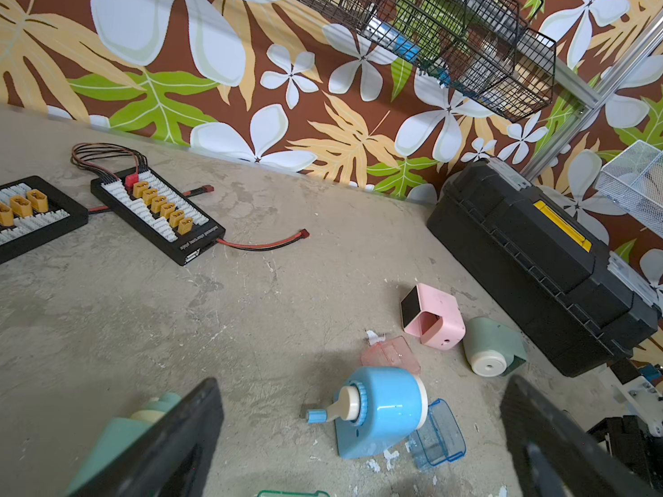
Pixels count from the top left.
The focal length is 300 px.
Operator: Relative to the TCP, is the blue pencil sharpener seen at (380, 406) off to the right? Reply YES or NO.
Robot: YES
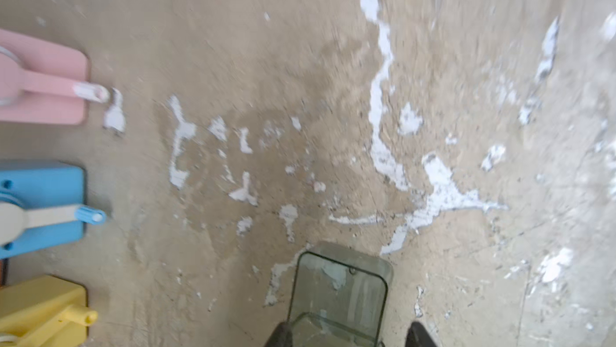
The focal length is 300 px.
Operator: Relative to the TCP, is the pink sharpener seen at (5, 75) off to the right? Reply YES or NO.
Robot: NO
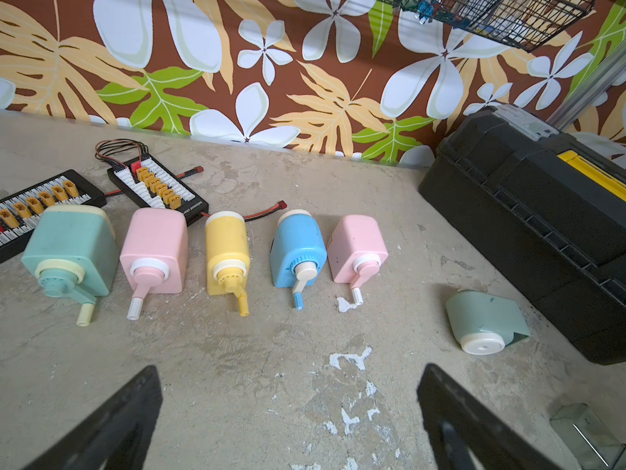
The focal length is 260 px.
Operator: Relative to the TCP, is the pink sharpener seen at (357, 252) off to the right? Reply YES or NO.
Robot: YES
